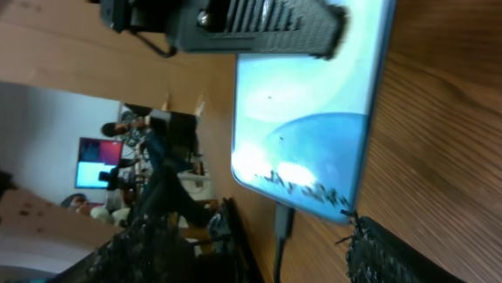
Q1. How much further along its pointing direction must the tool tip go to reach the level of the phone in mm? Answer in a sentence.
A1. It's 58 mm.

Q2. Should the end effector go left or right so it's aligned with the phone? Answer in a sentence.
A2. I'd say right.

